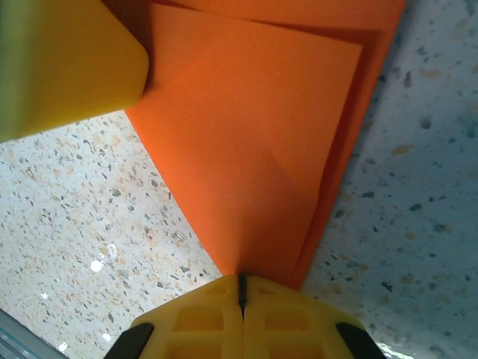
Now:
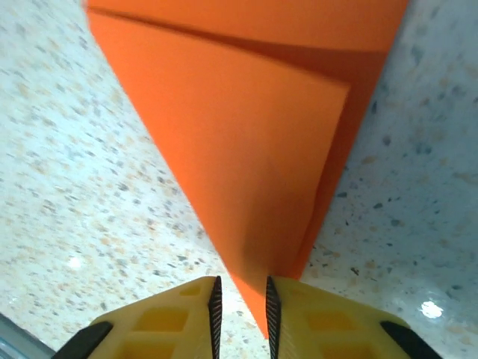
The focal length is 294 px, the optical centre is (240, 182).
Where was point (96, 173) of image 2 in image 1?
[87, 178]
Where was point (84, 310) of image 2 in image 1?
[92, 321]
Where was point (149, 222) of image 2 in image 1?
[146, 230]
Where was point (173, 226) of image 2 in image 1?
[171, 235]
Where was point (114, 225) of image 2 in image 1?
[111, 234]
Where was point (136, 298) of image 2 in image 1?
[144, 309]
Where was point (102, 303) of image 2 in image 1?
[109, 314]
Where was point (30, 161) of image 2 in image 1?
[23, 169]
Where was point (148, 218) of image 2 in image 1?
[144, 225]
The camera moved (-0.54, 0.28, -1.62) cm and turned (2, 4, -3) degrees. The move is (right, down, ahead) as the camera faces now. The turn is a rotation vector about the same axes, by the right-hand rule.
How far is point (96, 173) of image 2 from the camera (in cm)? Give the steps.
Match in image 1: (87, 178)
Lens distortion: small
With the camera's turn undone = (87, 178) rotated by (-2, -4, 3) degrees = (60, 179)
Parallax in x = 60 - 96 = -36 px
Pixels from centre = 60 - 240 = -180 px
Depth = (focal length × move right - pixels from centre × move ahead) / parallax = (294 × (-0.54) - (-180) × (-1.62)) / (-36) = (-158.76 - 291.6) / (-36) = -450.36 / (-36) = 12.5 cm
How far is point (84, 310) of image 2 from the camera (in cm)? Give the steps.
Match in image 1: (92, 321)
Lens distortion: small
With the camera's turn undone = (92, 321) rotated by (-2, -4, 3) degrees = (54, 331)
Parallax in x = 54 - 84 = -30 px
Pixels from centre = 54 - 240 = -186 px
Depth = (focal length × move right - pixels from centre × move ahead) / parallax = (294 × (-0.54) - (-186) × (-1.62)) / (-30) = (-158.76 - 301.32) / (-30) = -460.08 / (-30) = 15.3 cm
